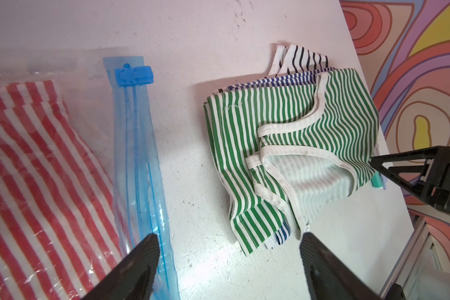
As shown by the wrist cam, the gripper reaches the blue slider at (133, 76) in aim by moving up.
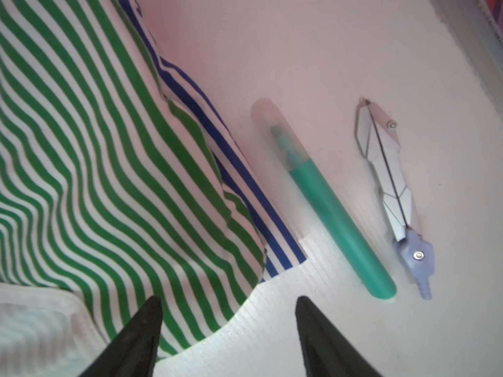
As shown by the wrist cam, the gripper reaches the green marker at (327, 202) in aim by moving up.
